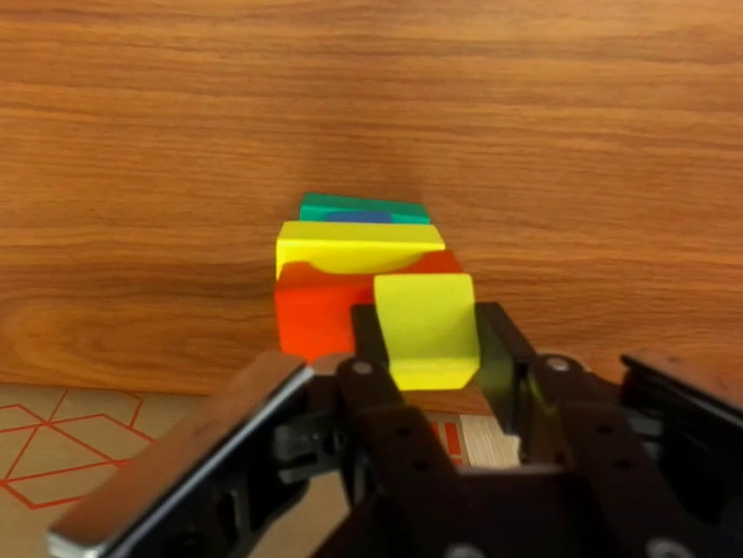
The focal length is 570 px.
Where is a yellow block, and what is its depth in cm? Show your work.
Location: (426, 328)
Edge pixels: (422, 274), (433, 389)
Size in pixels = √((433 - 422)² + (389 - 274)²) = 116 px
True size ≈ 3.5 cm
Depth = focal length × true size / size in pixels = 570 × 3.5 / 116 = 17.2 cm
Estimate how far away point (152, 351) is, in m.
0.340
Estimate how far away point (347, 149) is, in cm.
29.3
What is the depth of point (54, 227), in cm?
31.4
